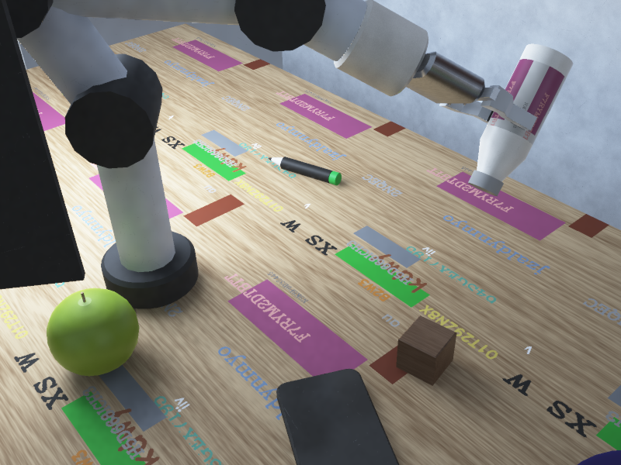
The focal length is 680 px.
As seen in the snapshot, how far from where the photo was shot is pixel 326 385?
58.9 centimetres

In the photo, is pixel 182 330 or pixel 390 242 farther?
pixel 390 242

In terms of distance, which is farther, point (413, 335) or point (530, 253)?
point (530, 253)

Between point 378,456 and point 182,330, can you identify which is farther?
point 182,330

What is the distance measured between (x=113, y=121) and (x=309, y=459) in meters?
0.315

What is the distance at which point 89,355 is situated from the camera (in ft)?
1.883

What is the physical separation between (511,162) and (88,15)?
0.386 metres

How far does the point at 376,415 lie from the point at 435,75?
0.286 meters

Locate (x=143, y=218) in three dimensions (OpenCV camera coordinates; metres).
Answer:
(-0.157, -0.013, 0.640)

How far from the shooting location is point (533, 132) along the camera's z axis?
2.041 feet

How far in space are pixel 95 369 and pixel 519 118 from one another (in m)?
0.429

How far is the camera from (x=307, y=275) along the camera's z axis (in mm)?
719

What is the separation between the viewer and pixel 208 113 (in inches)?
40.35

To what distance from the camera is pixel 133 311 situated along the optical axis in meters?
0.609

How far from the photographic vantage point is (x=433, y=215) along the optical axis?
80.0 cm

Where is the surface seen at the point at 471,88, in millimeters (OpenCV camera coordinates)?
(135, -121, 574)

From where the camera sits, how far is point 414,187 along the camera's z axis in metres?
0.850
